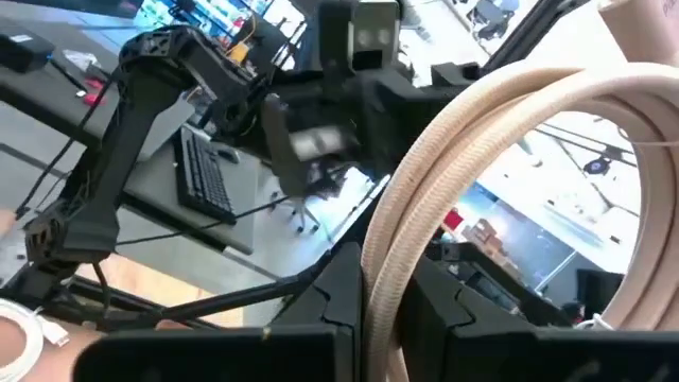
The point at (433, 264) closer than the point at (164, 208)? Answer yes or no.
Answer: yes
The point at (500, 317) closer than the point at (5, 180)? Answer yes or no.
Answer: yes
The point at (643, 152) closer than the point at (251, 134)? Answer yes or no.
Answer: yes
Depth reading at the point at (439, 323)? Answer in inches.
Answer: 2.5 inches
